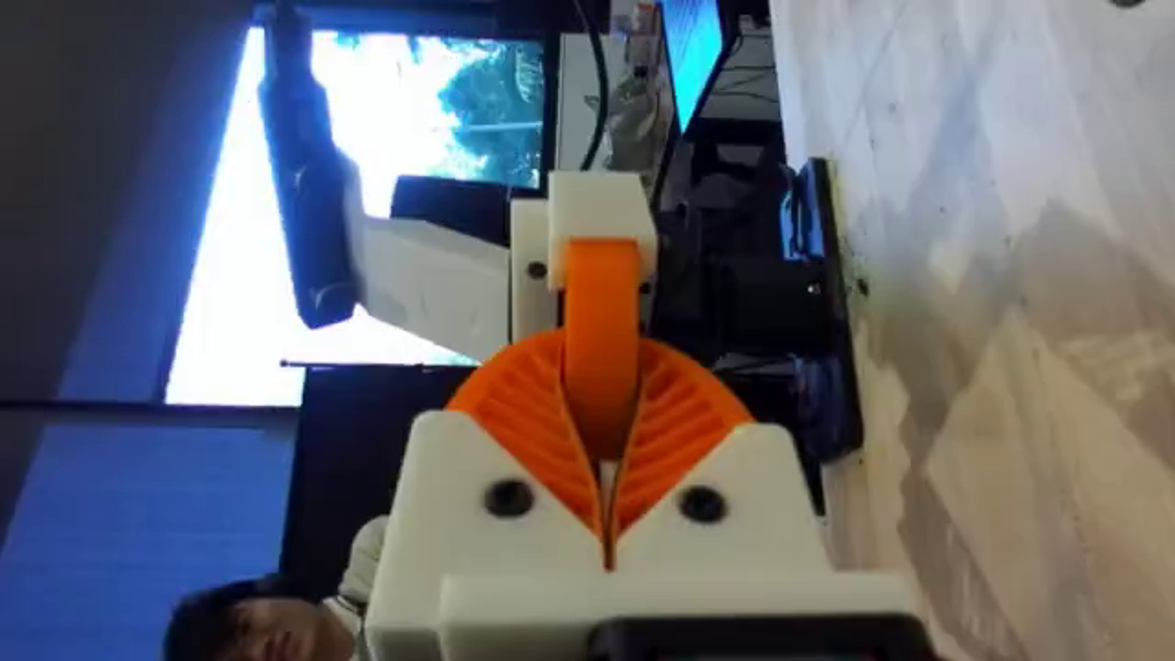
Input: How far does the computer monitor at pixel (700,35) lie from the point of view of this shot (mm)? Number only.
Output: 889
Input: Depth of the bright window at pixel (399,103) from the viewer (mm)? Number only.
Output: 3018
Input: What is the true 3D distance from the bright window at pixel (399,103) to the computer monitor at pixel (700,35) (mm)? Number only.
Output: 2436
